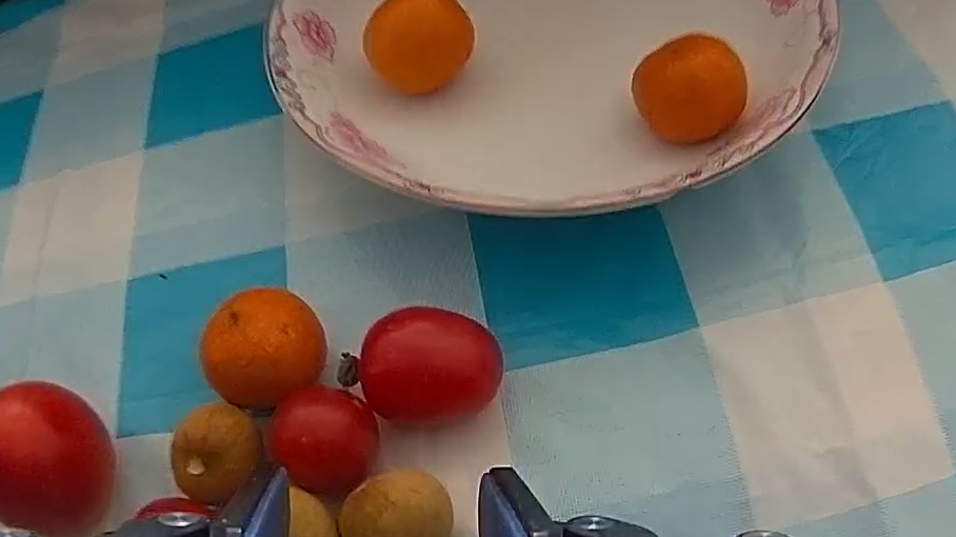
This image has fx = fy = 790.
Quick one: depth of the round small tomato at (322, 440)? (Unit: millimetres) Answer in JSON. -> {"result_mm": 185}
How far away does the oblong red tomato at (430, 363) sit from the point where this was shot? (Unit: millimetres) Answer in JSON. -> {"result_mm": 186}
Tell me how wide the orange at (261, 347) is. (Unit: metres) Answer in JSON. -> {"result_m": 0.03}
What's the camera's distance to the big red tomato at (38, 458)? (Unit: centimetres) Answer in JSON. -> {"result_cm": 18}
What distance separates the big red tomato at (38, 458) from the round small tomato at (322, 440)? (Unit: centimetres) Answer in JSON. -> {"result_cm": 7}
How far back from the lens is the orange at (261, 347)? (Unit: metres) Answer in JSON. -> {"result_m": 0.20}
